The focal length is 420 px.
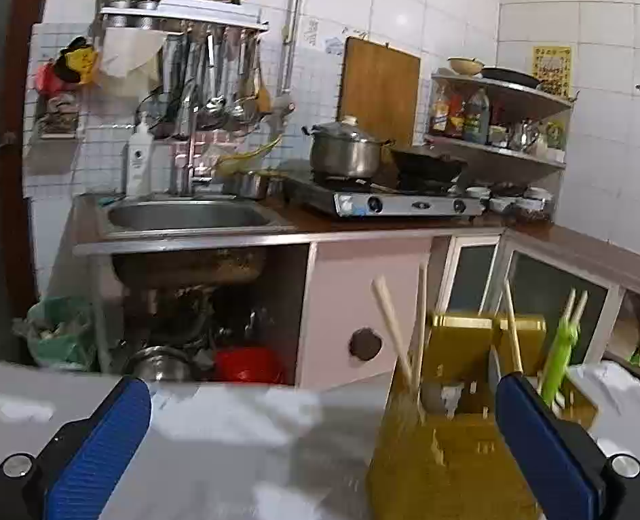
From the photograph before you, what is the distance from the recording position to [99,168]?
1271 millimetres

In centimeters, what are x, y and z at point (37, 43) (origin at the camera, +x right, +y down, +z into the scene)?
(-92.0, -70.8, 100.2)

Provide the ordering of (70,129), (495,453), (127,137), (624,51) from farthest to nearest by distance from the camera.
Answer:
(624,51)
(127,137)
(70,129)
(495,453)

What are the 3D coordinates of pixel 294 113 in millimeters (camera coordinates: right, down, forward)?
(-101, -575, 1582)

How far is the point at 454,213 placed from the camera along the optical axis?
1.503 metres

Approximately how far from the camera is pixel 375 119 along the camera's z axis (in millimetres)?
1772

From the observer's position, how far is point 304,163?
1619mm

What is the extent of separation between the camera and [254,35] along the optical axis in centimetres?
134.3

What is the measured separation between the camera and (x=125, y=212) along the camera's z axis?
1097 millimetres

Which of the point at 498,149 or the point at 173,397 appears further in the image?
the point at 498,149

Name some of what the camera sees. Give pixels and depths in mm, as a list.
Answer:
- green utensil (558, 352): 302 mm
- sink (192, 216): 1153 mm
- pot (345, 152): 1322 mm
- yellow utensil holder (446, 474): 252 mm
- grey patterned table (212, 481): 307 mm

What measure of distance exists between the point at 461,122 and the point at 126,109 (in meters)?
1.522

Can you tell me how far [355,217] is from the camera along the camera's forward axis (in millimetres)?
1310

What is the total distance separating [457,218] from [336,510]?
1.416 meters

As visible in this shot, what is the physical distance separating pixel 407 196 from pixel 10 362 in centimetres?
162.7

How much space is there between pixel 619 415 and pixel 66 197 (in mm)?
1561

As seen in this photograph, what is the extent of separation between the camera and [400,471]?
25.5 centimetres

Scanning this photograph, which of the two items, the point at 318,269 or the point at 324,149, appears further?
the point at 324,149
